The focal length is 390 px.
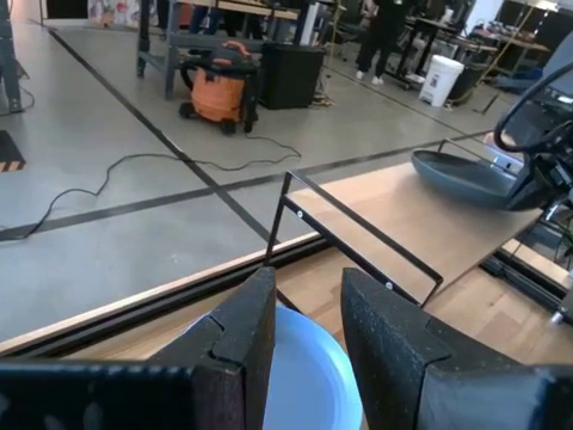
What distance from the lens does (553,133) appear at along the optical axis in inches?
15.98

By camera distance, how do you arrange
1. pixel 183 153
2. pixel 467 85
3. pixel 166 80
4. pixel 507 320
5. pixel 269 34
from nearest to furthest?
pixel 507 320 → pixel 183 153 → pixel 166 80 → pixel 269 34 → pixel 467 85

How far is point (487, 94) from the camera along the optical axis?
5524 millimetres

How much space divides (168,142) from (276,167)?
0.783 metres

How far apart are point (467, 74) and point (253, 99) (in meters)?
3.168

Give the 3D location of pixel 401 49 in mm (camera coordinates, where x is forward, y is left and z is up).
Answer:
(5269, -1558, 2241)

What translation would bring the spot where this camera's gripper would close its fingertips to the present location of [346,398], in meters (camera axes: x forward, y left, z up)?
(0.291, -0.055, -0.171)

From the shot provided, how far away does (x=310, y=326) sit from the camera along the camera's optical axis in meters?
0.456

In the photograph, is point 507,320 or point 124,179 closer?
point 507,320

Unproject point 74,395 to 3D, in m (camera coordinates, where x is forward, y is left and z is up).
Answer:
(0.034, 0.019, -0.016)

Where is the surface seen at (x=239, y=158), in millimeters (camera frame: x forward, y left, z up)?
(2808, 344, 411)

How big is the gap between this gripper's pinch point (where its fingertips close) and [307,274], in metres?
0.479

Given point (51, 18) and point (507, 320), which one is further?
point (51, 18)

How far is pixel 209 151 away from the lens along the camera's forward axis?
2.775m

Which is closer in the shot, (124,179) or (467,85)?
(124,179)

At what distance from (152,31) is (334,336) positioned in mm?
4137

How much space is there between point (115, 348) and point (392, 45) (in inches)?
207.56

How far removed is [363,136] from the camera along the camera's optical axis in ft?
12.584

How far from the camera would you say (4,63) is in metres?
2.389

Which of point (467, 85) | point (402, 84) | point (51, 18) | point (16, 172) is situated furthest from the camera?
point (402, 84)

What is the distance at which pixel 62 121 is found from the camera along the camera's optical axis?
2600 mm

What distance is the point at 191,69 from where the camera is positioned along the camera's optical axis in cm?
323.6

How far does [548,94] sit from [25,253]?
182.2 cm

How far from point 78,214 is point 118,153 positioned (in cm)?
68.8

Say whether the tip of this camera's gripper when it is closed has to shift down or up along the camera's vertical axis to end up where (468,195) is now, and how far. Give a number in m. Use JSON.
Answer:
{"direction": "up", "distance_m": 0.047}

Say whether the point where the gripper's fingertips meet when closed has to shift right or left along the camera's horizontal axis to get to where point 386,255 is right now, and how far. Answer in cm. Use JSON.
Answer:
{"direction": "right", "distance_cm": 9.7}

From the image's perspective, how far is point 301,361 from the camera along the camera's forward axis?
1.445 feet
